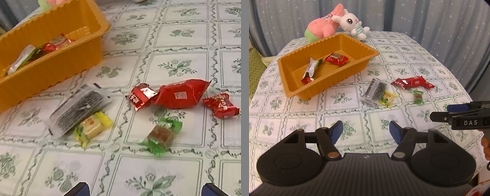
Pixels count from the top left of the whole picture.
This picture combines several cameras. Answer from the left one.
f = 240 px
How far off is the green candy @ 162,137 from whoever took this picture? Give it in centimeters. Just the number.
22.8

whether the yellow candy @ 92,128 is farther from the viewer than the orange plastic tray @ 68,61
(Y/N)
N

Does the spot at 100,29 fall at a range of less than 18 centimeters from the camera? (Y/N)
N

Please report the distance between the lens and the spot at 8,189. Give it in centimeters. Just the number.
25.5

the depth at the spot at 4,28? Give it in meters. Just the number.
1.385

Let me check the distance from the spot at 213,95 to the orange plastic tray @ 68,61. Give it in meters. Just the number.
0.209

